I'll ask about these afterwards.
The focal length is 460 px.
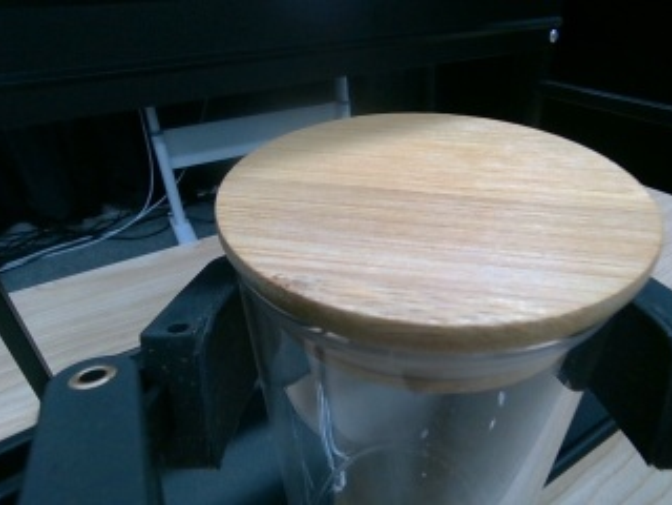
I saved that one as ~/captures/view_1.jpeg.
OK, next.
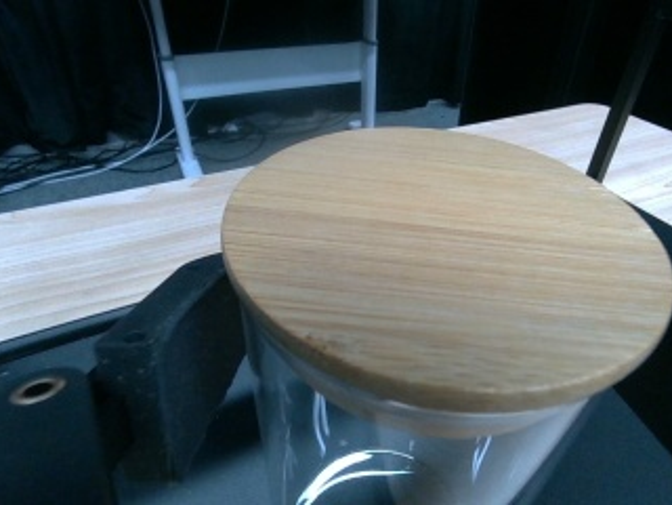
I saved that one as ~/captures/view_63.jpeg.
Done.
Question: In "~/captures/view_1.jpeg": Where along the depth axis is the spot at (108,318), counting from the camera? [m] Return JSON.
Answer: {"result_m": 0.362}

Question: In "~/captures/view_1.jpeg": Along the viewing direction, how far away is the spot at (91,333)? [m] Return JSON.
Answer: {"result_m": 0.348}

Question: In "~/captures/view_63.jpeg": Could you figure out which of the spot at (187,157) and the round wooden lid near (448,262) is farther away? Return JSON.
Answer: {"result": "spot at (187,157)"}

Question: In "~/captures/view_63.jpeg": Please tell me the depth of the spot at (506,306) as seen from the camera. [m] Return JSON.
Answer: {"result_m": 0.053}

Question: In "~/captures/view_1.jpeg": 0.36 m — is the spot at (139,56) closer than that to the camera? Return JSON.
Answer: {"result": true}

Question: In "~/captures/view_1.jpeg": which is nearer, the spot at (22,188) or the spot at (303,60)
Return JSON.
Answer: {"result": "spot at (303,60)"}

